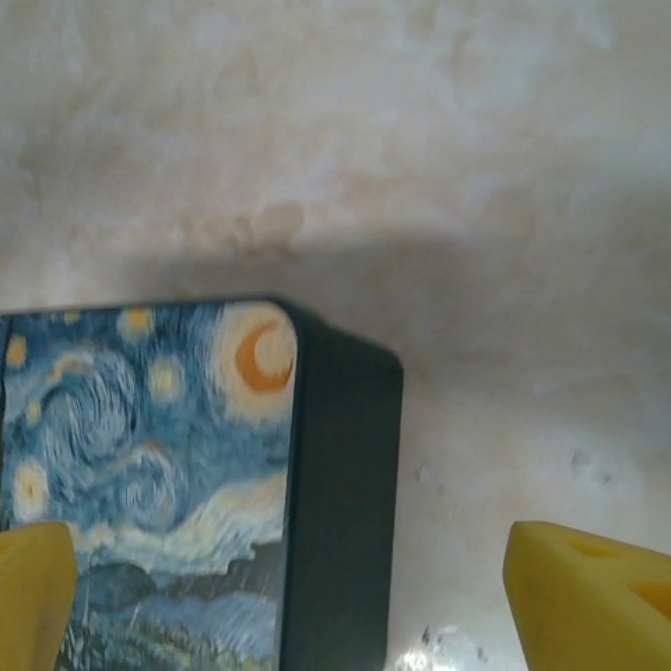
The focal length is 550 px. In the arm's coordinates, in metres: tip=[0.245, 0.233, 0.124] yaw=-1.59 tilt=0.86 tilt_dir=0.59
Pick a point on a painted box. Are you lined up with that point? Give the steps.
Painted box: pixel (210, 443)
Where the gripper would land, going straight down: (476, 506)
Error right in the picture ≈ -0.052 m
Error up in the picture ≈ 0.021 m
Picture right, in the arm's axes = (cos(yaw), sin(yaw)) = (cos(-1.59), sin(-1.59)) = (-0.019, -1.000)
Picture up, in the arm's axes = (-sin(yaw), cos(yaw)) = (1.000, -0.019)
Move = error right · picture right + error up · picture up = -0.052 · (-0.019, -1.000) + 0.021 · (1.000, -0.019) = (0.022, 0.052) m
Target = tip + move = (0.245, 0.233) + (0.022, 0.052) = (0.267, 0.285) m
Distance to move = √(0.022² + 0.052²) = 0.056 m
Lined up (within 0.02 m)? 0.056 ≥ 0.02, so no
